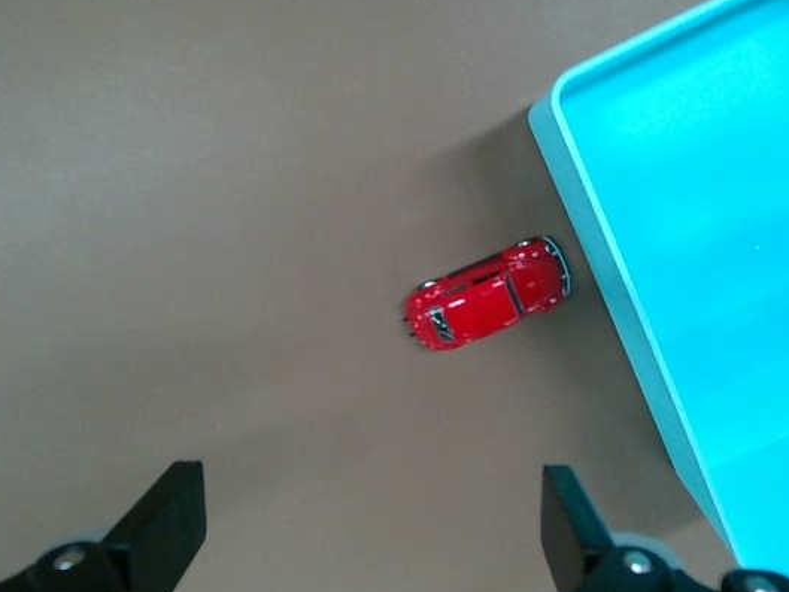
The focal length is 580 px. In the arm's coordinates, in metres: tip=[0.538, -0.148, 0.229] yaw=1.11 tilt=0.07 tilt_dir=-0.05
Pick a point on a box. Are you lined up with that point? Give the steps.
Box: pixel (740, 267)
Where the gripper would land: (388, 295)
Gap right in the image ≈ 0.246 m
Gap up in the image ≈ 0.015 m
Image right, in the arm's axes = (cos(yaw), sin(yaw)) = (cos(1.11), sin(1.11)) = (0.445, 0.896)
Image up, in the arm's axes = (-sin(yaw), cos(yaw)) = (-0.896, 0.445)
Move = gap right × image right + gap up × image up = 0.246 × (0.445, 0.896) + 0.015 × (-0.896, 0.445) = (0.096, 0.227) m
Target = tip + move = (0.538, -0.148) + (0.096, 0.227) = (0.634, 0.079) m
Length of the move = √(0.096² + 0.227²) = 0.246 m
Lined up (within 0.02 m)? 0.246 ≥ 0.02, so no
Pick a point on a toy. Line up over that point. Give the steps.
Toy: pixel (486, 294)
Where the gripper would land: (388, 295)
Gap right in the image ≈ 0.063 m
Gap up in the image ≈ 0.007 m
Image right, in the arm's axes = (cos(yaw), sin(yaw)) = (cos(1.11), sin(1.11)) = (0.445, 0.896)
Image up, in the arm's axes = (-sin(yaw), cos(yaw)) = (-0.896, 0.445)
Move = gap right × image right + gap up × image up = 0.063 × (0.445, 0.896) + 0.007 × (-0.896, 0.445) = (0.022, 0.060) m
Target = tip + move = (0.538, -0.148) + (0.022, 0.060) = (0.560, -0.088) m
Length of the move = √(0.022² + 0.060²) = 0.064 m
Lined up before the move (within 0.02 m)? 0.064 ≥ 0.02, so no
